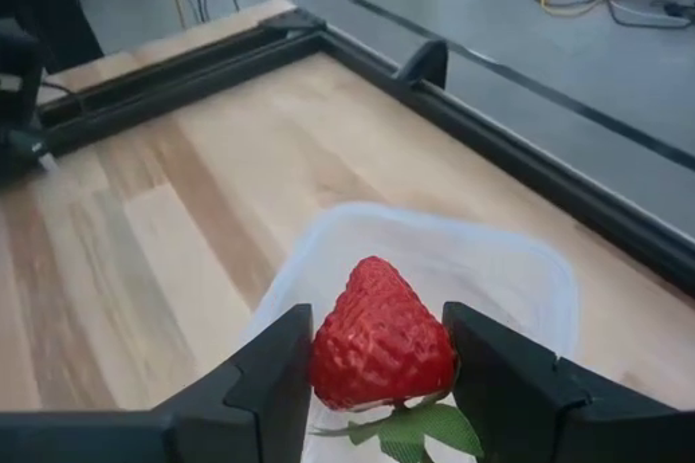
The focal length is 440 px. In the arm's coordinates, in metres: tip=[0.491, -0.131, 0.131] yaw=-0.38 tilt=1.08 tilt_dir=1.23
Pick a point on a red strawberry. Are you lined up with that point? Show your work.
Red strawberry: pixel (381, 346)
Where the gripper would land if lowered vertically: (379, 318)
Offset right in the image ≈ 0.000 m
Offset up in the image ≈ -0.014 m
Image right, in the arm's axes = (cos(yaw), sin(yaw)) = (cos(-0.38), sin(-0.38)) = (0.929, -0.371)
Image up, in the arm's axes = (-sin(yaw), cos(yaw)) = (0.371, 0.929)
Move = offset right * image right + offset up * image up = 0.000 * (0.929, -0.371) + (-0.014) * (0.371, 0.929) = (-0.005, -0.013) m
New position = tip + move = (0.491, -0.131) + (-0.005, -0.013) = (0.486, -0.144) m
Length of the move = sqrt((-0.005)^2 + (-0.013)^2) = 0.014 m
Lined up (within 0.02 m)? 0.014 < 0.02, so yes
